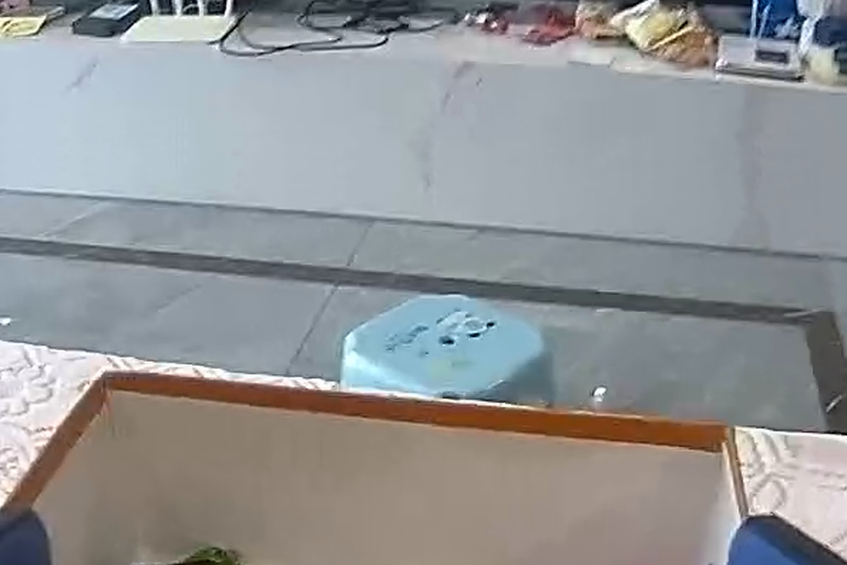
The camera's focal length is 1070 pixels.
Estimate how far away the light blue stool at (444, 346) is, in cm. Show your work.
True size ~ 23.5 cm
Edges: (343, 339), (552, 354)
Size in the image = sqrt((552 - 343)**2 + (354 - 339)**2) = 210 px
Distance = focal length * true size / size in the image = 1070 * 23.5 / 210 = 119.7 cm
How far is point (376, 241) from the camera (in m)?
1.771
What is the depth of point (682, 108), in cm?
164.6
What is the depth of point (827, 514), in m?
0.540
